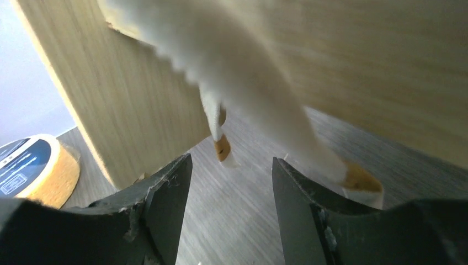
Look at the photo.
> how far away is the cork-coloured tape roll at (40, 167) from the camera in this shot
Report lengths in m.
0.229 m.
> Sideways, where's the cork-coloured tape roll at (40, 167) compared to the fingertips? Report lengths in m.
Left by 0.187 m.
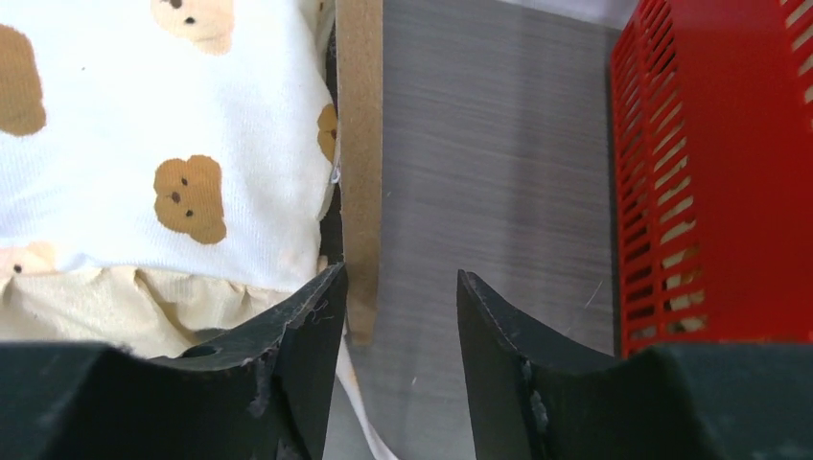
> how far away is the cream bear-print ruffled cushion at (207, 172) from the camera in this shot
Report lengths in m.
0.212 m.
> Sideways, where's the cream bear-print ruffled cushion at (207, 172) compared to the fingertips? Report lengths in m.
Left by 0.100 m.
